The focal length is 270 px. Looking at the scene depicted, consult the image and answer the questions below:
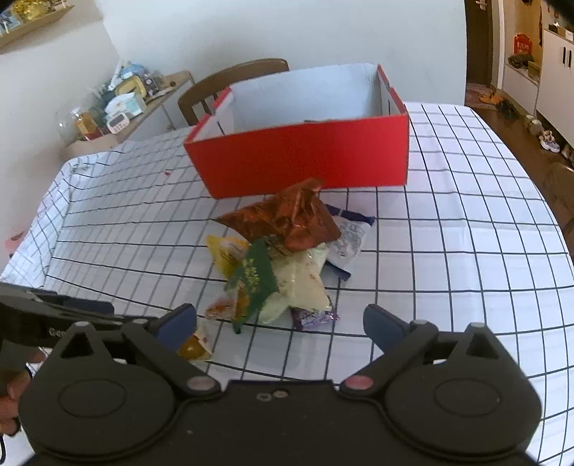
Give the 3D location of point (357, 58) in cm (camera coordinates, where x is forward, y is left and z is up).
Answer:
(91.9, -32.5, 80.5)

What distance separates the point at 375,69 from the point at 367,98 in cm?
6.2

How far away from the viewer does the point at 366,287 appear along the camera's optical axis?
0.844 feet

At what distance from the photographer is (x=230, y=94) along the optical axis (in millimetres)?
431

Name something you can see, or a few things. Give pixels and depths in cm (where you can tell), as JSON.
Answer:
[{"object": "purple packet", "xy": [314, 317]}, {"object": "open red box", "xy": [304, 157], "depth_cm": 31.1}]

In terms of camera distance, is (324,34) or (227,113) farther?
(324,34)

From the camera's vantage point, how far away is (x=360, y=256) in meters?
0.28

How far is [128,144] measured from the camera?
27.06 inches

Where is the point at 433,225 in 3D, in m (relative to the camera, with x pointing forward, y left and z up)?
(0.278, -0.178, 0.022)

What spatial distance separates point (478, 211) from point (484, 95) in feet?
8.96

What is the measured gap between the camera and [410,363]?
64 mm

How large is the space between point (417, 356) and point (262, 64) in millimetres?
1095

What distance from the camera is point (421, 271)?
0.25 meters

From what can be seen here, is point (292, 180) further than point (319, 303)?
Yes

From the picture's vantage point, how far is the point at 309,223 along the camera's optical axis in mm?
240

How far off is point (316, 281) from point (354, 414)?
184 mm

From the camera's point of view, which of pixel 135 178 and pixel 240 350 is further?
pixel 135 178

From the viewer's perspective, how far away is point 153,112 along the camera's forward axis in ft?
2.79
